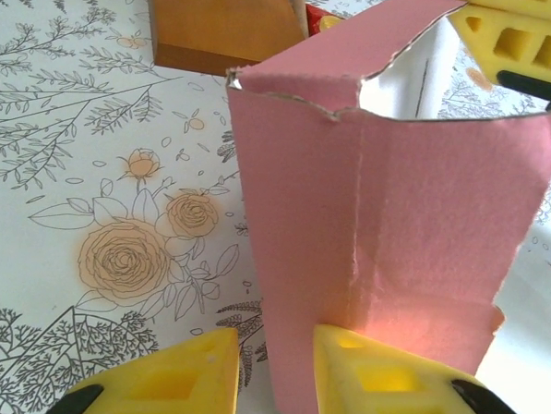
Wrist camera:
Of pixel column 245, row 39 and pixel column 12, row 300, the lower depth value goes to pixel column 12, row 300.
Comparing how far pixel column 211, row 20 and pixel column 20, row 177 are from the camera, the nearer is pixel column 20, row 177.
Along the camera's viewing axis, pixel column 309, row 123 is 6.6 centimeters out.
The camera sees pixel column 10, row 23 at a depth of 20.8 centimeters.
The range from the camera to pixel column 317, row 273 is 8.6 centimeters.
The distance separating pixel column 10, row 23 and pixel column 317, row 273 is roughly 23.9 centimeters.
